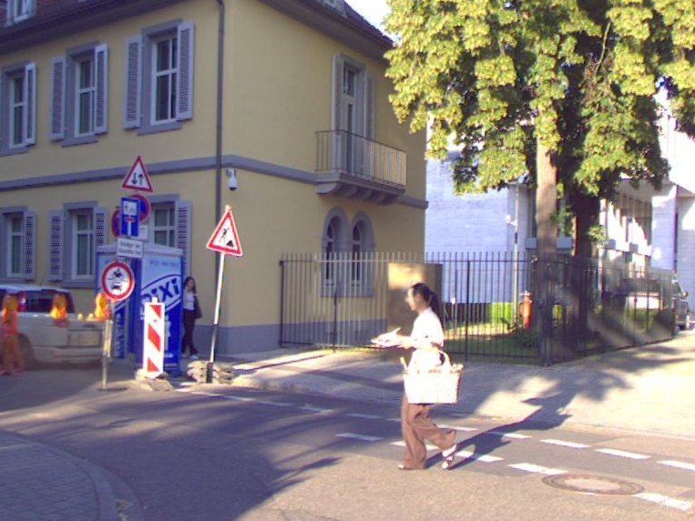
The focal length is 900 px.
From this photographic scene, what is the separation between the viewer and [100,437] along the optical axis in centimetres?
908

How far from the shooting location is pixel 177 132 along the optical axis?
66.3ft

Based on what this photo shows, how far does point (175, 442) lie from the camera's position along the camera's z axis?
8.85 meters

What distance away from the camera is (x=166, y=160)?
2032 cm

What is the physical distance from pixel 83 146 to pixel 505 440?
52.7ft

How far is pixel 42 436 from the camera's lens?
9.08 meters

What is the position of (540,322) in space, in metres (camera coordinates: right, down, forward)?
(4.37, 1.37, 21.00)

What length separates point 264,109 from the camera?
20234 mm

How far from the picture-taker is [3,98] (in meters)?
24.7

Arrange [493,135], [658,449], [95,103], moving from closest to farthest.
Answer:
[658,449]
[493,135]
[95,103]

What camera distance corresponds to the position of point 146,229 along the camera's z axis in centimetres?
1835

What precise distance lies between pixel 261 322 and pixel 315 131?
5.00 metres

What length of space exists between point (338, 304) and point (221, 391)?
7.03 m

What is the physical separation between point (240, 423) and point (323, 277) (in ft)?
41.6

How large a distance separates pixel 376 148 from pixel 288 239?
523 centimetres

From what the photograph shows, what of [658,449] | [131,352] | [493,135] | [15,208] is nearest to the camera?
[658,449]

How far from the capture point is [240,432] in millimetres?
9475

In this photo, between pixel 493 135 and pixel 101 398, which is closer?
pixel 101 398

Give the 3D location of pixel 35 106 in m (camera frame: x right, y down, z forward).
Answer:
(-8.28, -3.94, 23.49)

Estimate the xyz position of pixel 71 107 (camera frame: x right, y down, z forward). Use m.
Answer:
(-7.09, -3.76, 22.83)

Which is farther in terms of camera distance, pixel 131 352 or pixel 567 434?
pixel 131 352

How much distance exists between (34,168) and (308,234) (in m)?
7.78

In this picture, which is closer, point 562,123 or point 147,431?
point 147,431
